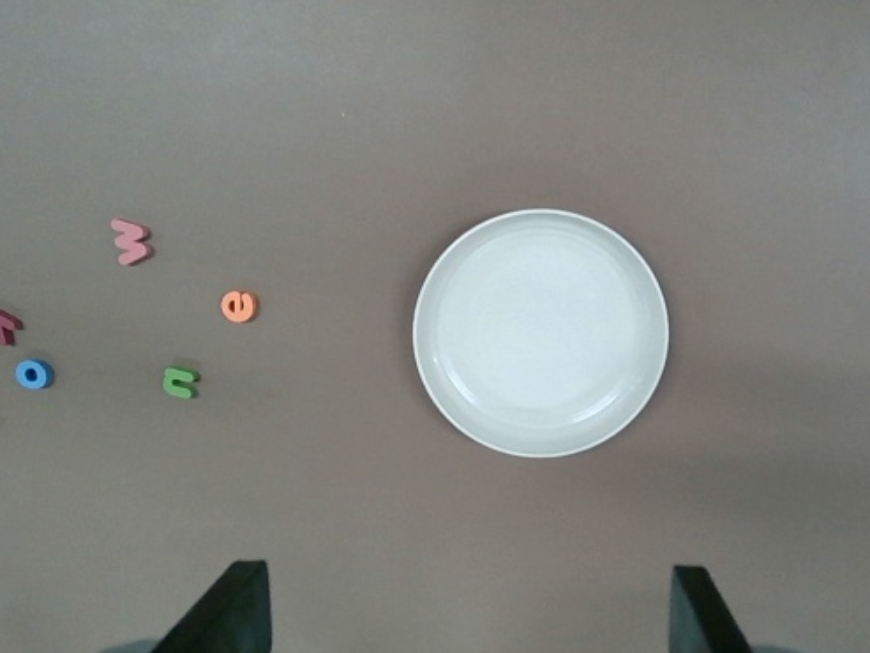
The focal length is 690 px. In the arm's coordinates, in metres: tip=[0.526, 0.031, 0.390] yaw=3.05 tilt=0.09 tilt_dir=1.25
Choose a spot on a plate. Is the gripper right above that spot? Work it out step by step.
Plate: pixel (542, 325)
Where the gripper would land: (513, 306)
Gap right in the image ≈ 0.023 m
Gap up in the image ≈ -0.016 m
Image right, in the arm's axes = (cos(yaw), sin(yaw)) = (cos(3.05), sin(3.05)) = (-0.996, 0.091)
Image up, in the arm's axes = (-sin(yaw), cos(yaw)) = (-0.091, -0.996)
Move = gap right · image right + gap up · image up = 0.023 · (-0.996, 0.091) + (-0.016) · (-0.091, -0.996) = (-0.021, 0.018) m
Goal = tip + move = (0.526, 0.031) + (-0.021, 0.018) = (0.505, 0.049) m
Length of the move = √((-0.021)² + 0.018²) = 0.028 m
Lined up (within 0.02 m)? 0.028 ≥ 0.02, so no
